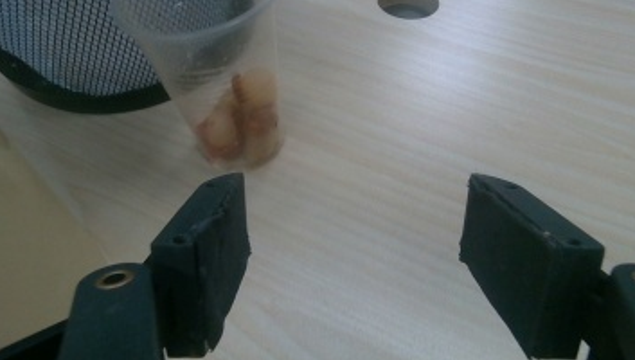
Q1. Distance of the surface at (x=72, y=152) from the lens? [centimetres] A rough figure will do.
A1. 23

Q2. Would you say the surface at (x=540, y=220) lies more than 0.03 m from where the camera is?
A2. yes

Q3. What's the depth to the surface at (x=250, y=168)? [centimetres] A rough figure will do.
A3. 22

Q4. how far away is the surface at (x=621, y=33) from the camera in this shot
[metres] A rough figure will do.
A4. 0.29

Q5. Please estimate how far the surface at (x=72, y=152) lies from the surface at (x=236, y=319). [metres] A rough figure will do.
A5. 0.15

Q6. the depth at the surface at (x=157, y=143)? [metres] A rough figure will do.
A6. 0.24

